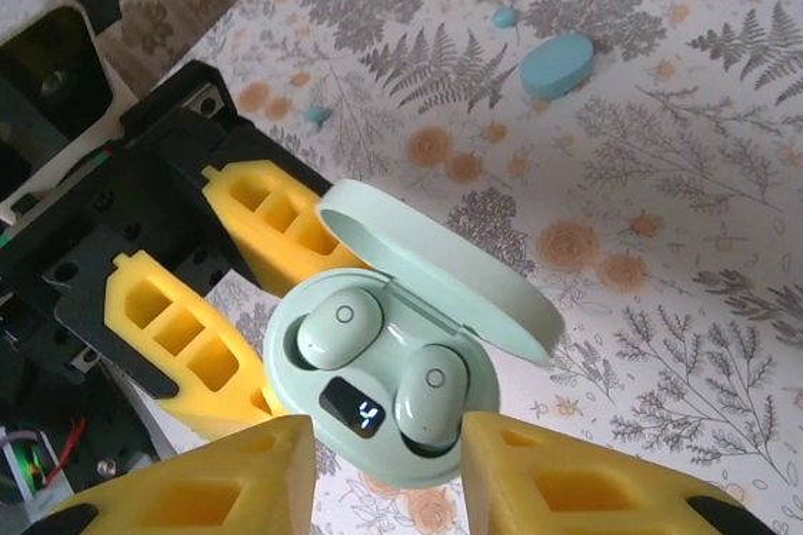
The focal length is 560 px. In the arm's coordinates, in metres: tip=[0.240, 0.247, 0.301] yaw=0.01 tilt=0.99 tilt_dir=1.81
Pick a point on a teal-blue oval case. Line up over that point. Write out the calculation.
Teal-blue oval case: pixel (556, 66)
Going straight down, the gripper lands at: (439, 460)
Offset right in the picture ~ 0.058 m
Offset up in the picture ~ 0.307 m
Picture right, in the arm's axes = (cos(yaw), sin(yaw)) = (cos(0.01), sin(0.01)) = (1.000, 0.010)
Picture up, in the arm's axes = (-sin(yaw), cos(yaw)) = (-0.010, 1.000)
Move = offset right * picture right + offset up * picture up = 0.058 * (1.000, 0.010) + 0.307 * (-0.010, 1.000) = (0.055, 0.308) m
Goal = tip + move = (0.240, 0.247) + (0.055, 0.308) = (0.295, 0.555) m
Distance to move = sqrt(0.055**2 + 0.308**2) = 0.313 m
Already lined up (within 0.02 m)? 0.313 >= 0.02, so no
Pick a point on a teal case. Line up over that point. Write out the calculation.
Teal case: pixel (465, 287)
Going straight down, the gripper lands at: (439, 460)
Offset right in the picture ~ 0.015 m
Offset up in the picture ~ 0.025 m
Picture right, in the arm's axes = (cos(yaw), sin(yaw)) = (cos(0.01), sin(0.01)) = (1.000, 0.010)
Picture up, in the arm's axes = (-sin(yaw), cos(yaw)) = (-0.010, 1.000)
Move = offset right * picture right + offset up * picture up = 0.015 * (1.000, 0.010) + 0.025 * (-0.010, 1.000) = (0.015, 0.025) m
Goal = tip + move = (0.240, 0.247) + (0.015, 0.025) = (0.255, 0.272) m
Distance to move = sqrt(0.015**2 + 0.025**2) = 0.029 m
Already lined up (within 0.02 m)? 0.029 >= 0.02, so no
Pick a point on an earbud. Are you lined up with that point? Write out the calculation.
Earbud: pixel (343, 325)
Going straight down, the gripper lands at: (439, 460)
Offset right in the picture ~ -0.017 m
Offset up in the picture ~ 0.028 m
Picture right, in the arm's axes = (cos(yaw), sin(yaw)) = (cos(0.01), sin(0.01)) = (1.000, 0.010)
Picture up, in the arm's axes = (-sin(yaw), cos(yaw)) = (-0.010, 1.000)
Move = offset right * picture right + offset up * picture up = -0.017 * (1.000, 0.010) + 0.028 * (-0.010, 1.000) = (-0.017, 0.028) m
Goal = tip + move = (0.240, 0.247) + (-0.017, 0.028) = (0.223, 0.275) m
Distance to move = sqrt((-0.017)**2 + 0.028**2) = 0.033 m
Lined up (within 0.02 m)? 0.033 >= 0.02, so no
